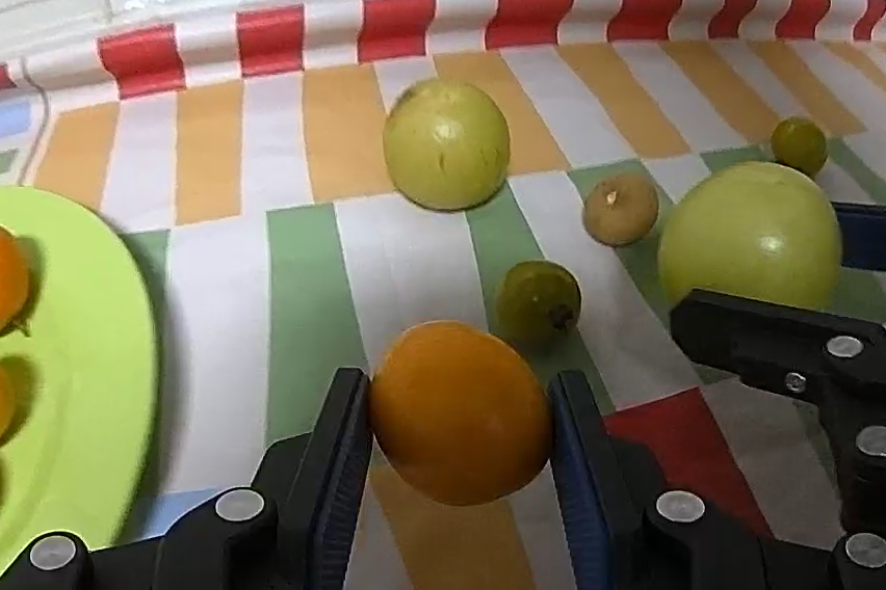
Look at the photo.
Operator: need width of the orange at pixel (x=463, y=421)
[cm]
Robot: roughly 3.1 cm
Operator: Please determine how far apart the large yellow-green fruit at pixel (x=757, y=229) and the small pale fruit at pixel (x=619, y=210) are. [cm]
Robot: roughly 8.7 cm
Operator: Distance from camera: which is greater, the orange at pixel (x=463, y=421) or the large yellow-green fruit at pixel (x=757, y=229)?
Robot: the large yellow-green fruit
